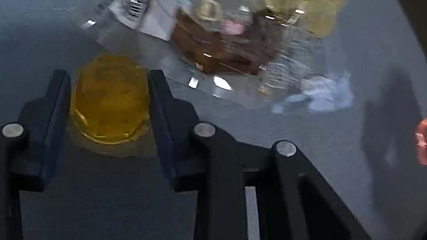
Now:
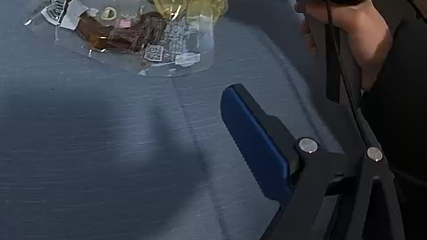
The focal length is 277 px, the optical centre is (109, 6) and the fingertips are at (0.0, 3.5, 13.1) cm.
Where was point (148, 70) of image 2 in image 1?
[283, 106]
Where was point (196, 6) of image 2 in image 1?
[316, 4]
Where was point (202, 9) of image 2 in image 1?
[324, 9]
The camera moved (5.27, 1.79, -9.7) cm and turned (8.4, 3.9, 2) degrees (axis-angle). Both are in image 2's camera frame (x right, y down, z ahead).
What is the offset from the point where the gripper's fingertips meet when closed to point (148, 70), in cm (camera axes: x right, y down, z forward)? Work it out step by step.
Match in image 1: (283, 106)
Lens distortion: too large to triangulate
Depth by eye ~ 22.8 cm
Right of the camera ~ 3.3 cm
Down from the camera ~ 5.5 cm
From the fingertips = (right, down, depth) - fingertips = (3.3, 5.5, 22.8) - (0.0, 3.5, 13.1) = (3.3, 2.0, 9.7) cm
Would the fingertips close on that exact spot? no
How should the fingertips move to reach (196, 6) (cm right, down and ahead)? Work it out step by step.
Match in image 1: (316, 4)
Lens distortion: too large to triangulate
Depth by eye ~ 26.7 cm
Right of the camera ~ 8.7 cm
Down from the camera ~ 0.0 cm
From the fingertips = (right, down, depth) - fingertips = (8.7, 0.0, 26.7) - (0.0, 3.5, 13.1) = (8.7, -3.5, 13.6) cm
Would the fingertips close on that exact spot? no
